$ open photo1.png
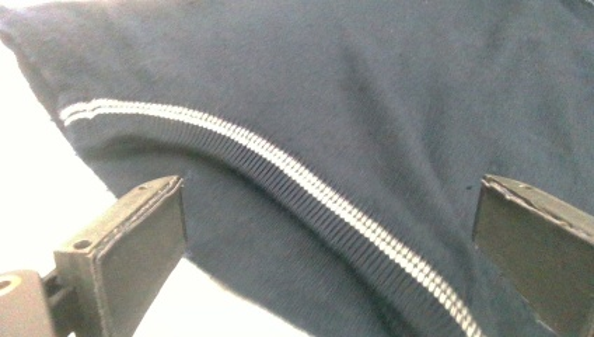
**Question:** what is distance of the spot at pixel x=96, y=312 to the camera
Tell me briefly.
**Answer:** 60 millimetres or so.

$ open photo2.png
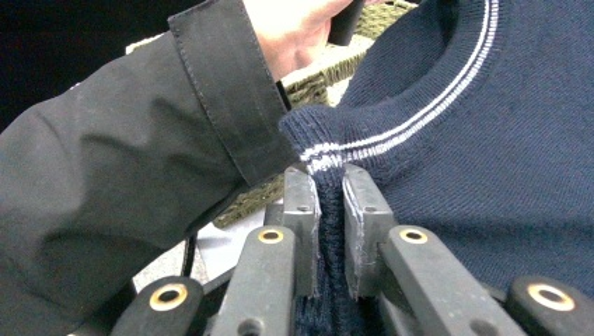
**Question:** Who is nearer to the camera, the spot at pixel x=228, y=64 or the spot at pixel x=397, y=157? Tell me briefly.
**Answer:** The spot at pixel x=397, y=157 is closer.

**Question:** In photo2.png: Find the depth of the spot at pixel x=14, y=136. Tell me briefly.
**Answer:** Roughly 152 millimetres.

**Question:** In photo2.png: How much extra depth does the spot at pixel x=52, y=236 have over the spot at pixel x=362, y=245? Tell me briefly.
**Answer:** 68 millimetres more distance.

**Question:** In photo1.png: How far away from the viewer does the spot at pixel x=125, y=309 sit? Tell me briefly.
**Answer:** The depth is 67 millimetres.

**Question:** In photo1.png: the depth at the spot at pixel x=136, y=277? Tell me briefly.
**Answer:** Roughly 72 millimetres.

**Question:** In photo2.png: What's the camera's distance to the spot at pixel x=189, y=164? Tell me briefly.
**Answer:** 166 millimetres, roughly.

